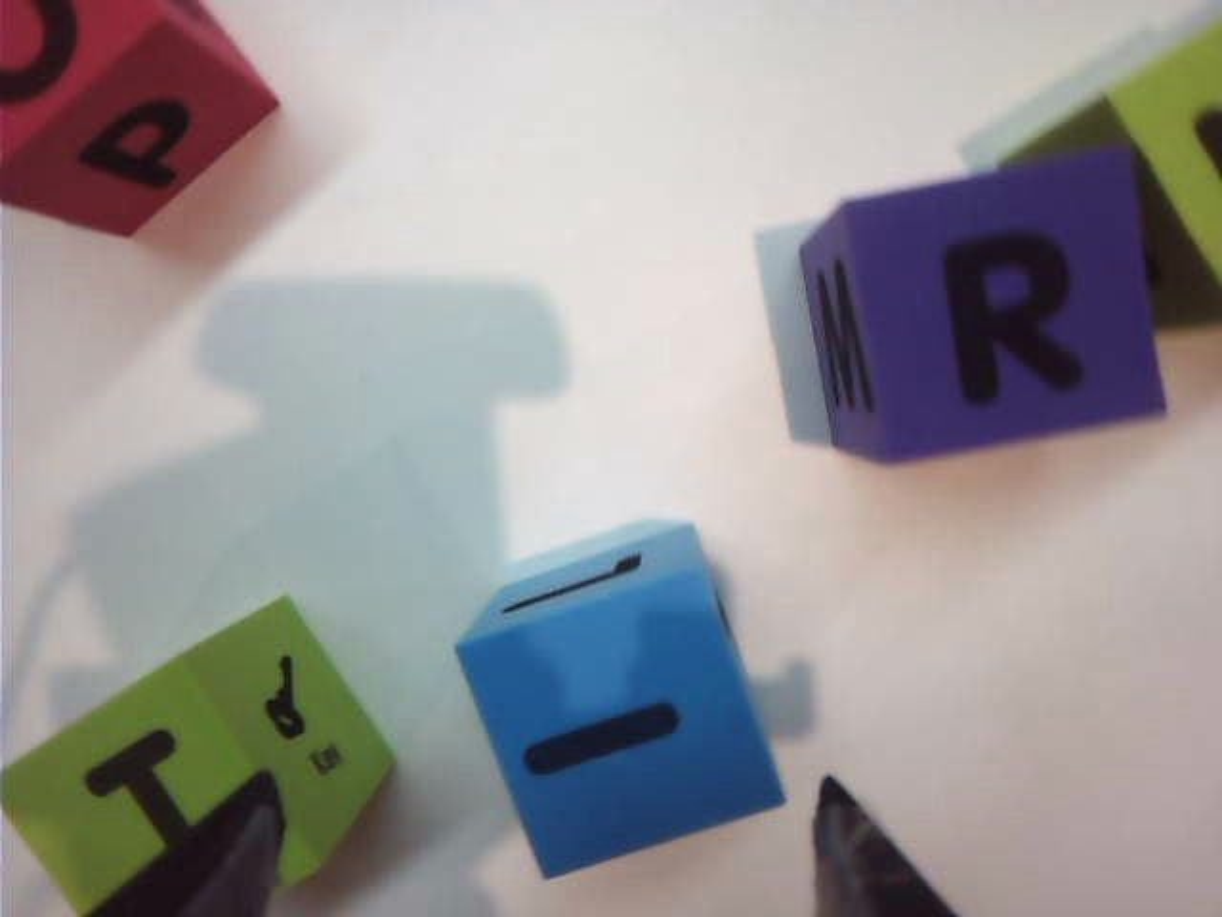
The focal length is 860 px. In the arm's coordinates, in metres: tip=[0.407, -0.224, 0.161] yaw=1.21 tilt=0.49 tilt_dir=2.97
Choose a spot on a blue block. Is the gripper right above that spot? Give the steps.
Blue block: pixel (600, 663)
Where the gripper would land: (613, 651)
Offset right in the picture ≈ -0.002 m
Offset up in the picture ≈ -0.003 m
Picture right, in the arm's axes = (cos(yaw), sin(yaw)) = (cos(1.21), sin(1.21)) = (0.353, 0.936)
Picture up, in the arm's axes = (-sin(yaw), cos(yaw)) = (-0.936, 0.353)
Move = offset right × picture right + offset up × picture up = -0.002 × (0.353, 0.936) + (-0.003) × (-0.936, 0.353) = (0.002, -0.003) m
Target = tip + move = (0.407, -0.224) + (0.002, -0.003) = (0.409, -0.227) m
Distance to move = √(0.002² + (-0.003)²) = 0.004 m
Lined up (within 0.02 m)? 0.004 < 0.02, so yes
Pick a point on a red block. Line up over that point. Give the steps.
Red block: pixel (125, 94)
Where the gripper would land: (613, 651)
Offset right in the picture ≈ -0.098 m
Offset up in the picture ≈ 0.104 m
Picture right, in the arm's axes = (cos(yaw), sin(yaw)) = (cos(1.21), sin(1.21)) = (0.353, 0.936)
Picture up, in the arm's axes = (-sin(yaw), cos(yaw)) = (-0.936, 0.353)
Move = offset right × picture right + offset up × picture up = -0.098 × (0.353, 0.936) + 0.104 × (-0.936, 0.353) = (-0.132, -0.055) m
Target = tip + move = (0.407, -0.224) + (-0.132, -0.055) = (0.275, -0.279) m
Distance to move = √((-0.132)² + (-0.055)²) = 0.143 m
Lined up before the move (within 0.02 m)? 0.143 ≥ 0.02, so no
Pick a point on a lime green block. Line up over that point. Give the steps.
Lime green block: pixel (252, 698)
Where the gripper would land: (613, 651)
Offset right in the picture ≈ -0.077 m
Offset up in the picture ≈ -0.016 m
Picture right, in the arm's axes = (cos(yaw), sin(yaw)) = (cos(1.21), sin(1.21)) = (0.353, 0.936)
Picture up, in the arm's axes = (-sin(yaw), cos(yaw)) = (-0.936, 0.353)
Move = offset right × picture right + offset up × picture up = -0.077 × (0.353, 0.936) + (-0.016) × (-0.936, 0.353) = (-0.012, -0.078) m
Target = tip + move = (0.407, -0.224) + (-0.012, -0.078) = (0.395, -0.302) m
Distance to move = √((-0.012)² + (-0.078)²) = 0.079 m
Lined up before the move (within 0.02 m)? 0.079 ≥ 0.02, so no
